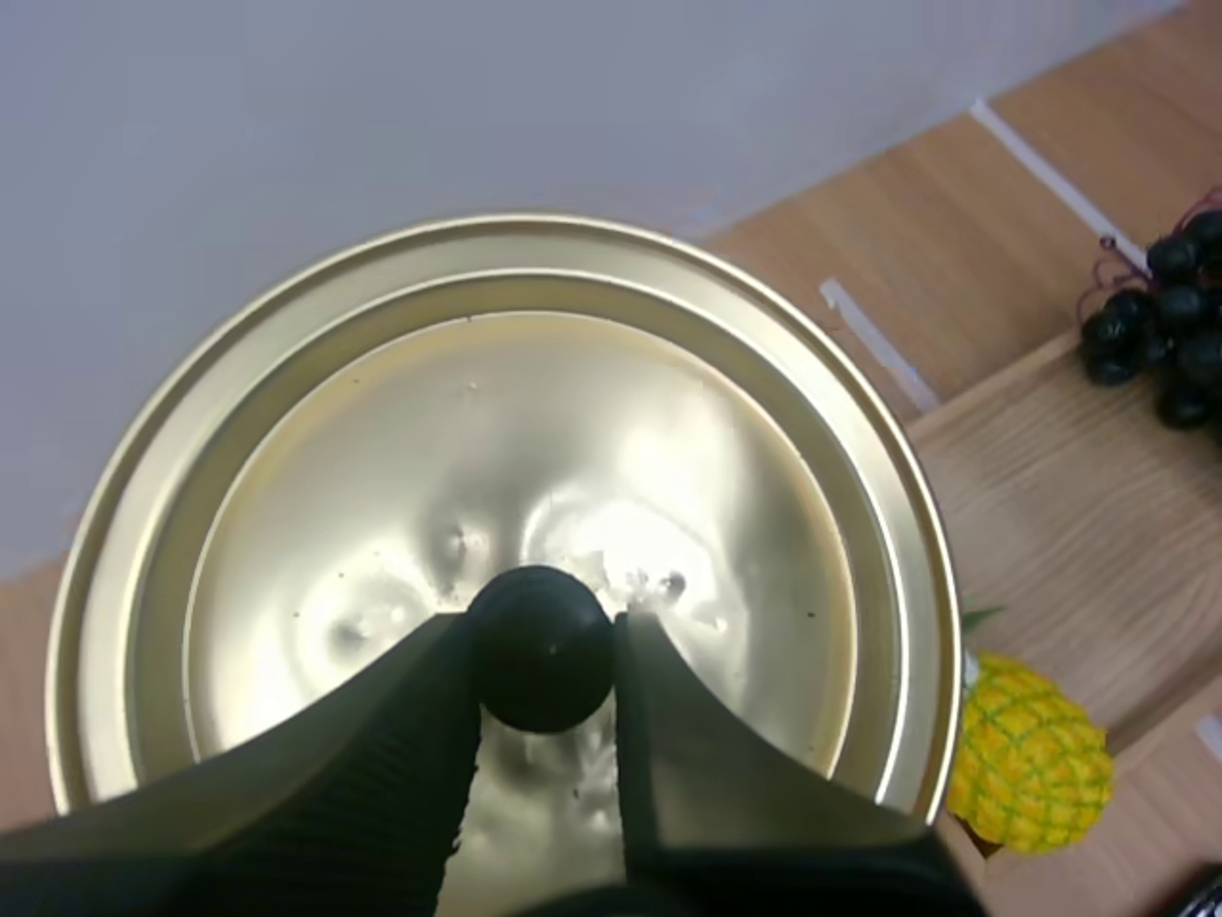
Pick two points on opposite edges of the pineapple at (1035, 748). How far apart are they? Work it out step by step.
Real size ≈ 5.8 cm
Edges: (1021, 850), (1046, 678)
Size in the image = √((1046 − 1021)² + (850 − 678)²) = 174 px
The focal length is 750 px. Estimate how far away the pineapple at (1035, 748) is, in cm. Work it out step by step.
Depth = focal length × real size / size in the image = 750 × 5.8 / 174 = 25.0 cm
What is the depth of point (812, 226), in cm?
41.1
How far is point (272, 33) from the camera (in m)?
0.191
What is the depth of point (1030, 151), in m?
0.438
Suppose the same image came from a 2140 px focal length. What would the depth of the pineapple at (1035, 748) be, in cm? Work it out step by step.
Depth = focal length × real size / size in the image = 2140 × 5.8 / 174 = 71.3 cm
